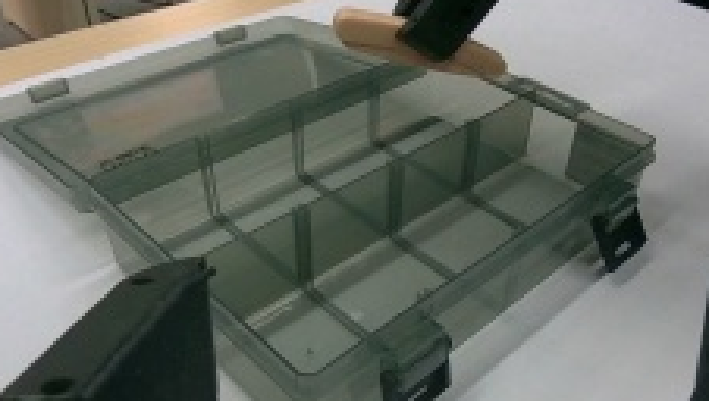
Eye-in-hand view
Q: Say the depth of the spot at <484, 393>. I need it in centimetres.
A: 23.2 centimetres
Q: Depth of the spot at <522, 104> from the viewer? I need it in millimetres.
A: 322 millimetres
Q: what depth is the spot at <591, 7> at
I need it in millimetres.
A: 534 millimetres
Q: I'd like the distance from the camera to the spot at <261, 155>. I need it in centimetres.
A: 31.5 centimetres
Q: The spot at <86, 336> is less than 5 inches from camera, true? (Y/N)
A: Y
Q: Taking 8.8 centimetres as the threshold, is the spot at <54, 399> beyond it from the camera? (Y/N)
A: N
